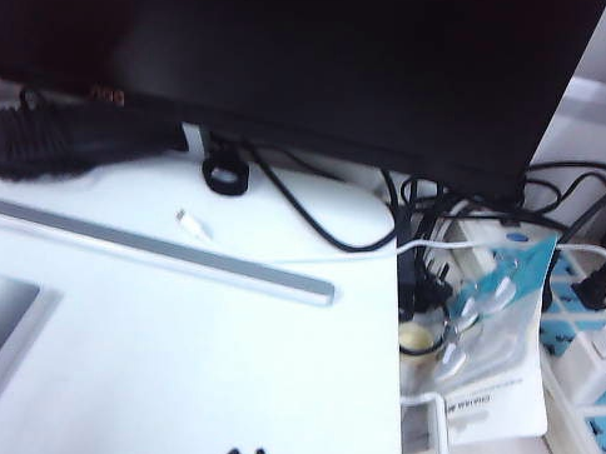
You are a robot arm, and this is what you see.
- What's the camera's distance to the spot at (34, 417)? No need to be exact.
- The spot at (34, 417) sits about 29 cm away.
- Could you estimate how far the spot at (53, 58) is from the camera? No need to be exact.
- Somewhere near 36 cm.
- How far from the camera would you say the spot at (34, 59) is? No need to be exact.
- It's about 37 cm away.
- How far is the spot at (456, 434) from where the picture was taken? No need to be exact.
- About 35 cm.
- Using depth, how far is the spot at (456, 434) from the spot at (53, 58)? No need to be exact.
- That's roughly 34 cm.
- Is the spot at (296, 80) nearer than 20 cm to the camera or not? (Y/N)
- N
